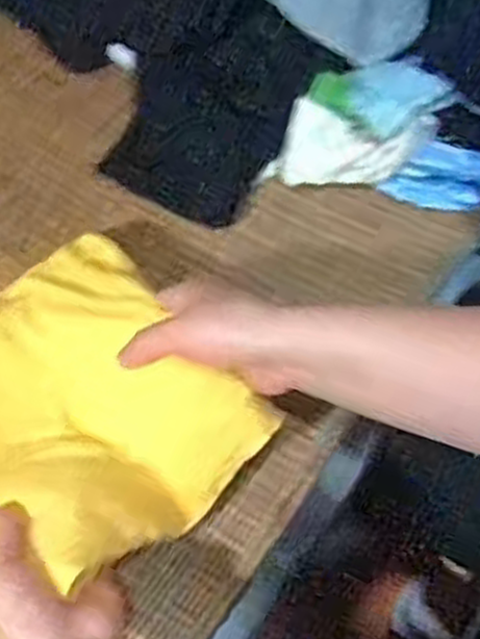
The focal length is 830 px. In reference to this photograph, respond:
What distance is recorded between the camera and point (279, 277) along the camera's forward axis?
23.27 inches

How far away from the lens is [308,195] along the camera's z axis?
2.047ft

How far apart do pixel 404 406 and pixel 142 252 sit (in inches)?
10.25

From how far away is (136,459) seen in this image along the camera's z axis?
1.627ft

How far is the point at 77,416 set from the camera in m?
0.508

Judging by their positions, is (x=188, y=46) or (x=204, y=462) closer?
(x=204, y=462)

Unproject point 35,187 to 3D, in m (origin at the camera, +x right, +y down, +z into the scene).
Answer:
(-0.155, -0.099, 0.626)

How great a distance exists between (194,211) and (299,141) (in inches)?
3.58

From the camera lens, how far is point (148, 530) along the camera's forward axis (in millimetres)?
463

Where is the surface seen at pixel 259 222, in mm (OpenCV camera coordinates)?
(13, -69, 613)

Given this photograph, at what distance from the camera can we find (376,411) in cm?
43.7

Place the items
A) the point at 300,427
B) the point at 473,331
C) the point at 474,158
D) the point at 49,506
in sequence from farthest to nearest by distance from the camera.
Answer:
the point at 474,158 > the point at 300,427 > the point at 49,506 > the point at 473,331

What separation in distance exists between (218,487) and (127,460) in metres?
0.060

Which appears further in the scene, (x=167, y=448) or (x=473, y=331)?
(x=167, y=448)

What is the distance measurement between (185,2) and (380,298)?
24.8 cm

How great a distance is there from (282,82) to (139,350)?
24.2cm

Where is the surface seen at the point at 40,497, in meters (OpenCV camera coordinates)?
(-0.116, 0.104, 0.464)

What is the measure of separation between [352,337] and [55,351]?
0.201 metres

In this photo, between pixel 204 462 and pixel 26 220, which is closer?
pixel 204 462

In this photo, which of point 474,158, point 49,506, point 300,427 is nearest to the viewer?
point 49,506

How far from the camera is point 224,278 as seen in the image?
0.594 m

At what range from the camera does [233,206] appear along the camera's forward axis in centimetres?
62.6

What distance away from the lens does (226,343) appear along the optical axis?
0.449 meters
